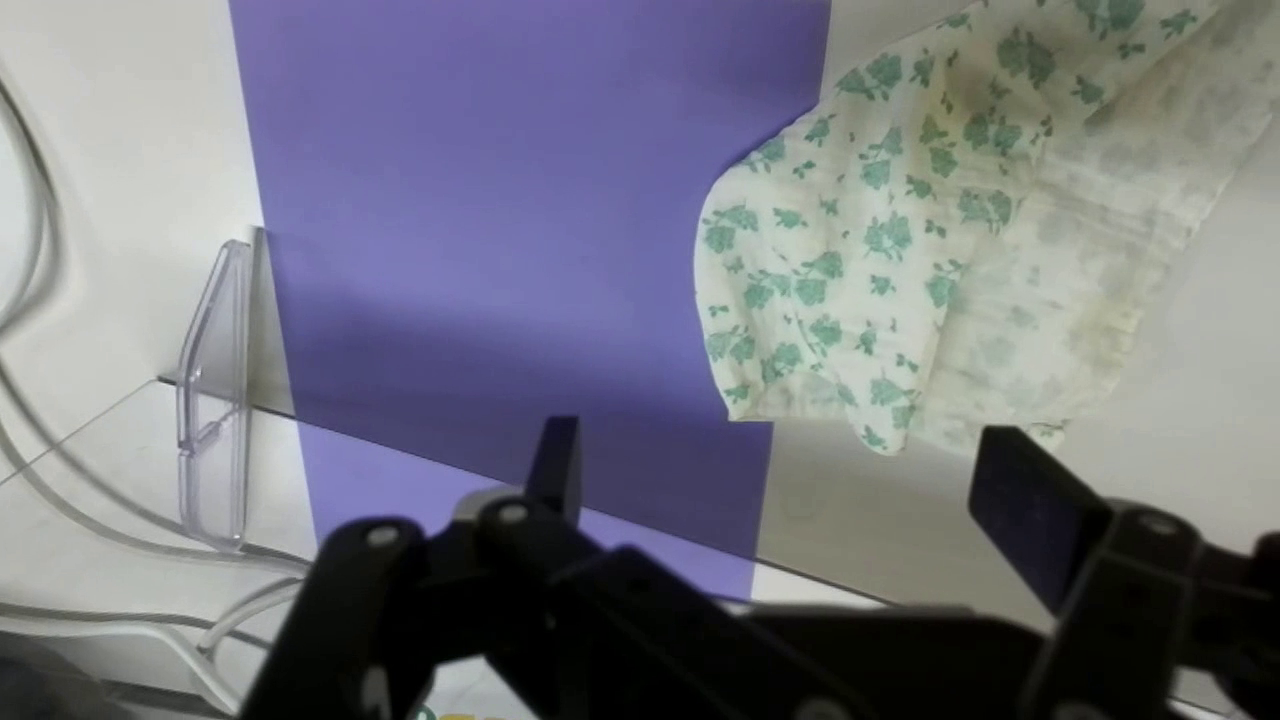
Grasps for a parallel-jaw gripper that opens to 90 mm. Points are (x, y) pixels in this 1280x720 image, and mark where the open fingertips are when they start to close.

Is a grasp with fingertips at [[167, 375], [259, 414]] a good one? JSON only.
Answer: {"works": true}

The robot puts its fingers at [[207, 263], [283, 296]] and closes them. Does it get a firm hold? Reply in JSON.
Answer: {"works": false, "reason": "off_balance"}

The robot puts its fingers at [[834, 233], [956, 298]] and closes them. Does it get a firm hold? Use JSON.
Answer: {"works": true}

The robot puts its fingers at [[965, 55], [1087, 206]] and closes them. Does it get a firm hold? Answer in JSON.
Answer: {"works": false, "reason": "misses"}

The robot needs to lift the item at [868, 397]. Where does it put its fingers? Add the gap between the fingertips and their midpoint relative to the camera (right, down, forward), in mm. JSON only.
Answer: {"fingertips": [[841, 178], [958, 301]], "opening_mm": 78, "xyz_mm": [109, -52, 310]}

